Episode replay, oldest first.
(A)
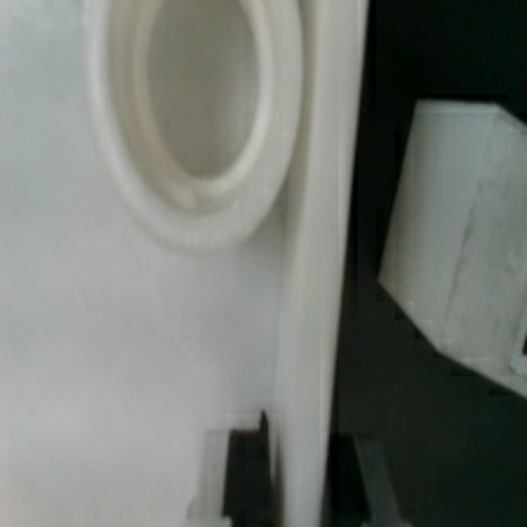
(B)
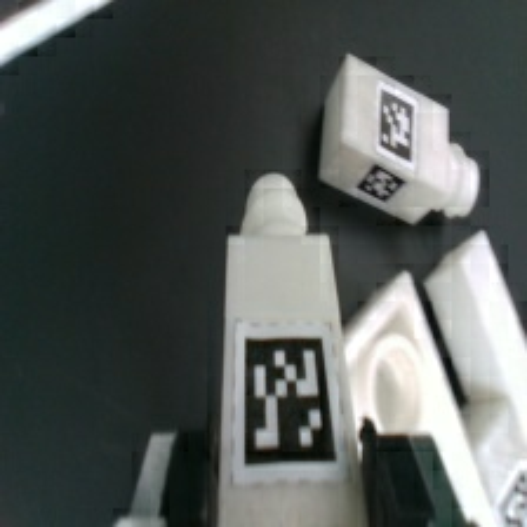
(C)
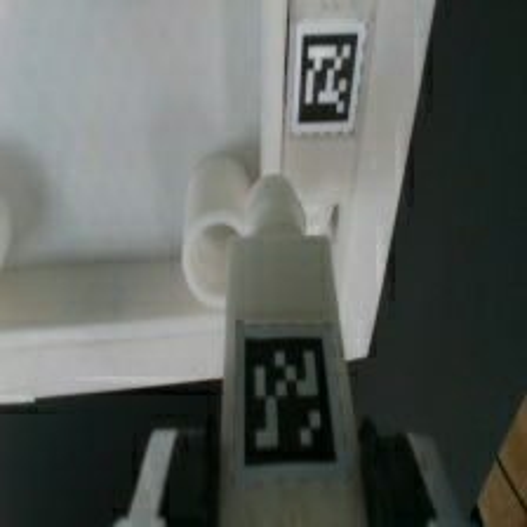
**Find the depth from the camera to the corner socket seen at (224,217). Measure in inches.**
That's 6.3 inches.

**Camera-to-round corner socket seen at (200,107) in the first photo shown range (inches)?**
Maybe 4.0 inches.

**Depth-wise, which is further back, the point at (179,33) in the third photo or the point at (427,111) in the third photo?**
The point at (427,111) in the third photo is the more distant one.

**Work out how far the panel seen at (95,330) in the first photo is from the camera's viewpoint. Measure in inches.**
It's 4.3 inches away.

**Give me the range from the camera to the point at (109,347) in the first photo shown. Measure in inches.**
About 4.3 inches.

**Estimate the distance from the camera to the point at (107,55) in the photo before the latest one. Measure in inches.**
Close to 7.7 inches.

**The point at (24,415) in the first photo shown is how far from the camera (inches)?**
That's 4.4 inches.

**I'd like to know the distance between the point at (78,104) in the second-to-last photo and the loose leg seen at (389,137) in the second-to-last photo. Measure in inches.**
I'd say 6.3 inches.

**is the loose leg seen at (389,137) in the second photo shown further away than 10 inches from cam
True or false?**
False

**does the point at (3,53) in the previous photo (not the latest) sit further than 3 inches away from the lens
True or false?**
True

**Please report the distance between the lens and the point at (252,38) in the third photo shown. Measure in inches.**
6.1 inches.

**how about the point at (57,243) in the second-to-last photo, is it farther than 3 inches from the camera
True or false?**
True

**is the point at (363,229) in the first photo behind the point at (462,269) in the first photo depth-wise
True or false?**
True

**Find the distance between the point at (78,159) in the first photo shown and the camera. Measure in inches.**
About 4.0 inches from the camera.

